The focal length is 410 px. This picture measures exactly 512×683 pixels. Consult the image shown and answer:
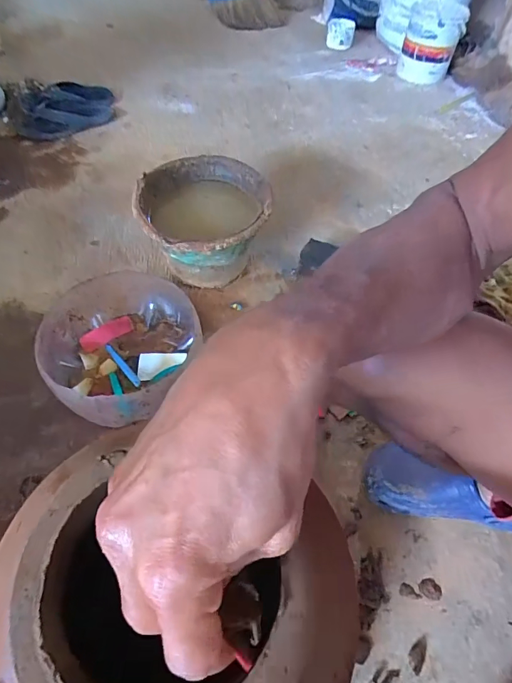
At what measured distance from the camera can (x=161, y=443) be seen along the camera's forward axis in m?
0.160

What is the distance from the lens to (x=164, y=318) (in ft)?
2.475

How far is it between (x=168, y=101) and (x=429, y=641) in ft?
4.992

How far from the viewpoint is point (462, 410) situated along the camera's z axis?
33.7 cm

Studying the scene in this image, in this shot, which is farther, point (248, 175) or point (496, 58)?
point (496, 58)

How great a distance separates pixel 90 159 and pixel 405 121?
2.970 feet

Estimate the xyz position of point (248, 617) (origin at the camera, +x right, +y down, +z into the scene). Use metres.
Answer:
(-0.003, 0.125, 0.184)

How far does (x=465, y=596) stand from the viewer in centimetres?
54.8

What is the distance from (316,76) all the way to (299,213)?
2.587ft

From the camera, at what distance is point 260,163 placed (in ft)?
3.600

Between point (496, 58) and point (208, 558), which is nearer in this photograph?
point (208, 558)

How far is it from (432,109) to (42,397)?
1.326 metres

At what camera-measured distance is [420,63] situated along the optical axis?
127.8cm

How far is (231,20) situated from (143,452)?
217.5cm

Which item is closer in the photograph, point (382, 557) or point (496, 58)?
point (382, 557)

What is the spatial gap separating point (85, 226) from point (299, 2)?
1473mm

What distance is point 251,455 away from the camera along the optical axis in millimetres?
151

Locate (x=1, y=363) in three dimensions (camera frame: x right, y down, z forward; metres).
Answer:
(-0.435, 0.037, 0.694)

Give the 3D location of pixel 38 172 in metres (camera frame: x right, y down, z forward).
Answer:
(-0.546, -0.425, 1.020)

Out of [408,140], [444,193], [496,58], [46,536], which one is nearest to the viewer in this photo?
[46,536]

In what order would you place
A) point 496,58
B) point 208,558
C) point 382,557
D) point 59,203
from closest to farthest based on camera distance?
point 208,558
point 382,557
point 59,203
point 496,58

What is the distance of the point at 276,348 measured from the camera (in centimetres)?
16.8

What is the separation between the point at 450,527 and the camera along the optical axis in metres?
0.589
